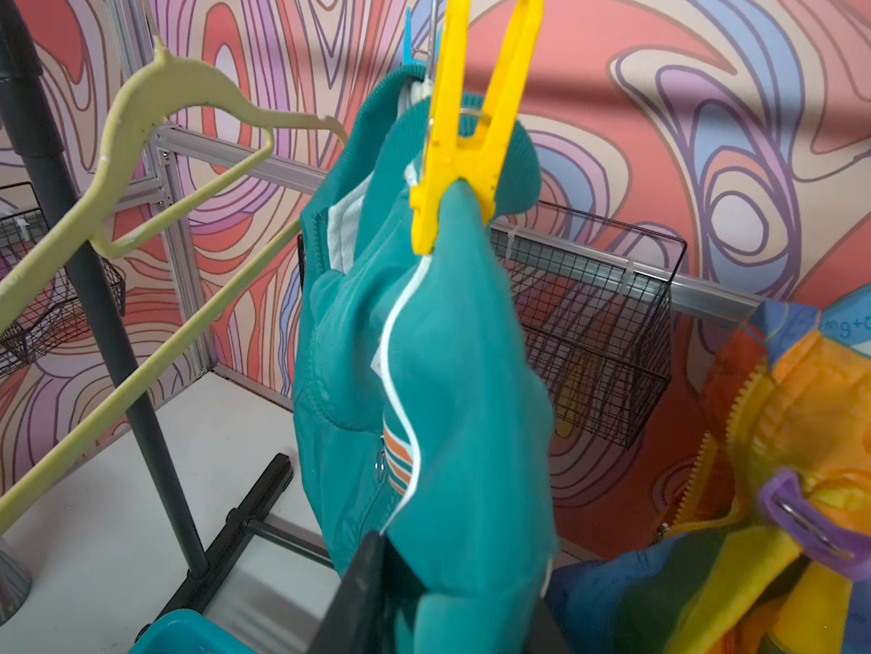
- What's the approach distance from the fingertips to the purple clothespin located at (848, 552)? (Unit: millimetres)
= 14
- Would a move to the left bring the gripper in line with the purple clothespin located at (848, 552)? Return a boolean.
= False
